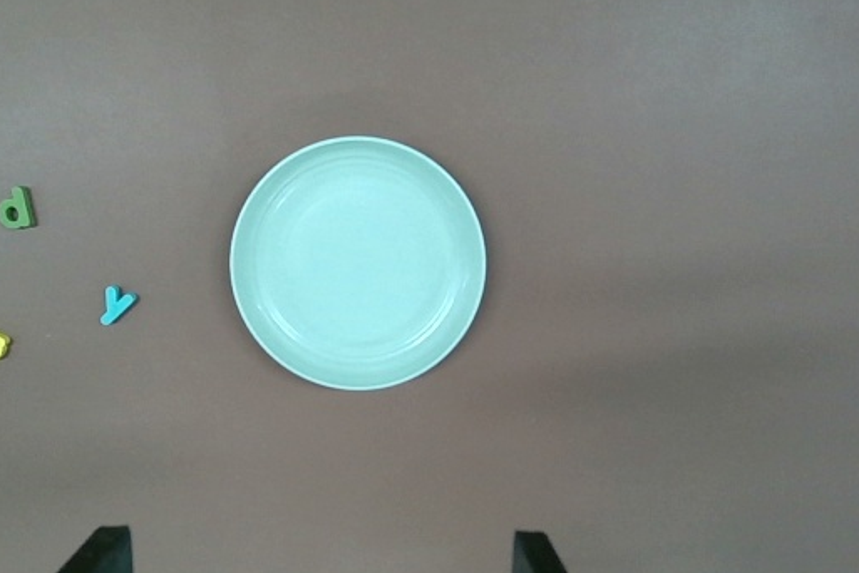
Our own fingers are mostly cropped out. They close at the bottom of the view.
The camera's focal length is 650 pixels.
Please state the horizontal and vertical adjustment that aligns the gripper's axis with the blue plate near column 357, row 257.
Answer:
0.3 centimeters to the right, 5.9 centimeters up
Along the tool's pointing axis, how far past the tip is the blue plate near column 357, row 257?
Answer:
Approximately 36.9 centimeters
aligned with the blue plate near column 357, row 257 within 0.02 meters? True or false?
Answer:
False
